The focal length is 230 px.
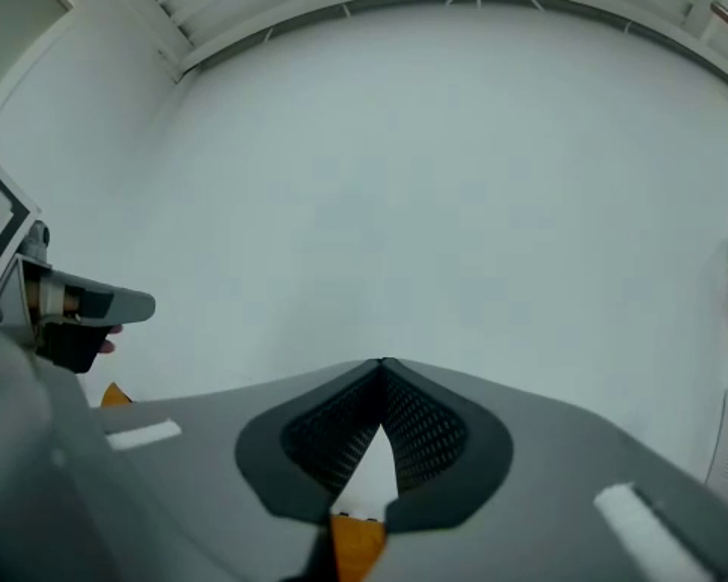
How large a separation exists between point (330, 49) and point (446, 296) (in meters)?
1.16

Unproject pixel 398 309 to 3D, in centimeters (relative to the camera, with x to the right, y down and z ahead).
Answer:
(7.1, 4.0, 47.4)

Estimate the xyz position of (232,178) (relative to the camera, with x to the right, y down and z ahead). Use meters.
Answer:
(-0.462, -0.367, 0.676)

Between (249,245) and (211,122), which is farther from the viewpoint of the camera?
(211,122)

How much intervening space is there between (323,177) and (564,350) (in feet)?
2.32

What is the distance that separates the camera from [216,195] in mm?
688

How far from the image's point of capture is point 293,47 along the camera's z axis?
0.77 meters

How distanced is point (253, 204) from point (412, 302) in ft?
1.76

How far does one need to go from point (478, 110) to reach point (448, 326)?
1.938ft

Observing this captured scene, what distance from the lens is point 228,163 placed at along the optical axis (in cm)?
70.0

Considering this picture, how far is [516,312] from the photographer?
0.41m

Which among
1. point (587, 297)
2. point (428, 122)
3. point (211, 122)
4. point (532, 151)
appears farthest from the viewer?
point (211, 122)

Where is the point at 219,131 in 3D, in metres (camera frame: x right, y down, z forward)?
(-0.655, -0.658, 0.767)

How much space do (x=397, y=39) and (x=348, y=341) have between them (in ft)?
3.76

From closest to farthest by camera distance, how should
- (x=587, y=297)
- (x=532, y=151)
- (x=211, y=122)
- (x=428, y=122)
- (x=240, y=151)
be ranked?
(x=587, y=297)
(x=532, y=151)
(x=428, y=122)
(x=240, y=151)
(x=211, y=122)

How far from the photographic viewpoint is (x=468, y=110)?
1.560ft

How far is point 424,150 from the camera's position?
19.58 inches

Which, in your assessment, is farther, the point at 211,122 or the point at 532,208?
the point at 211,122

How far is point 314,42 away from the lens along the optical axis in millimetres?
730

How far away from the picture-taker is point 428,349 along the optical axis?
44.9 cm

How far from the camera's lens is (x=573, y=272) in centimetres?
37.3

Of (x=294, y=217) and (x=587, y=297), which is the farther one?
(x=294, y=217)

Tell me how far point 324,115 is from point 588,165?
80.2cm
